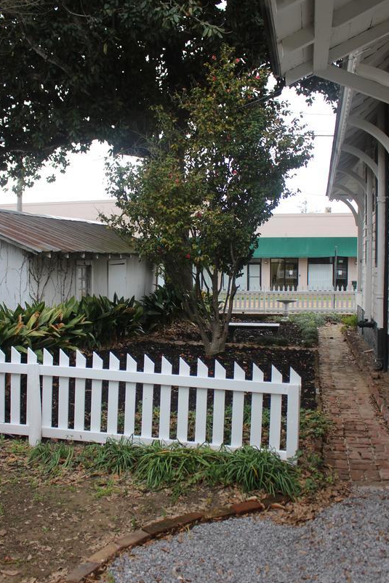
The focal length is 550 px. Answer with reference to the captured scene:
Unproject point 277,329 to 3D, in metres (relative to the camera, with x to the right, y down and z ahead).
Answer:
(2.01, 0.94, 13.46)

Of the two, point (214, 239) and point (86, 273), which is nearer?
point (214, 239)

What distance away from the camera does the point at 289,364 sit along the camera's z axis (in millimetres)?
9003

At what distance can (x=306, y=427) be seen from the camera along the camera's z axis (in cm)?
558

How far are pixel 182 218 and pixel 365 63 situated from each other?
12.4 ft

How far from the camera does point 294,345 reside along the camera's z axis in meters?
11.7

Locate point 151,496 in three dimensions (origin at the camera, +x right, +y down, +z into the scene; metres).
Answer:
(-0.32, 1.52, 4.08)

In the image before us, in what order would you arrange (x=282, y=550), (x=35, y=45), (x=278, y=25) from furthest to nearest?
(x=35, y=45), (x=278, y=25), (x=282, y=550)

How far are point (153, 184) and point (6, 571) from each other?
6.73 meters

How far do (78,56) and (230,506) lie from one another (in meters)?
10.8

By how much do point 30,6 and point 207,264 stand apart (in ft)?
19.9

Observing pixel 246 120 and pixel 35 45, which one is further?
pixel 35 45

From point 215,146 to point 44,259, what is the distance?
14.4 feet

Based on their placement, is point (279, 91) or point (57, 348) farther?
point (279, 91)

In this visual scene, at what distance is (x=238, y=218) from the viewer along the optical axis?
9.31m

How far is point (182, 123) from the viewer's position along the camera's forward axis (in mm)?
12810

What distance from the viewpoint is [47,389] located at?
511cm

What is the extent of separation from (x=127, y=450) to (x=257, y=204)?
5.53 meters

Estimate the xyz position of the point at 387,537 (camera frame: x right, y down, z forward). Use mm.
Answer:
(1154, 1471, 3308)

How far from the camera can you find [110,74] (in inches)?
490

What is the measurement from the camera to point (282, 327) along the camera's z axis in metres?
15.3

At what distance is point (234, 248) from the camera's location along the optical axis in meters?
9.58

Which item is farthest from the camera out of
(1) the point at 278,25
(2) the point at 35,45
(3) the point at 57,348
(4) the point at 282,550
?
(2) the point at 35,45
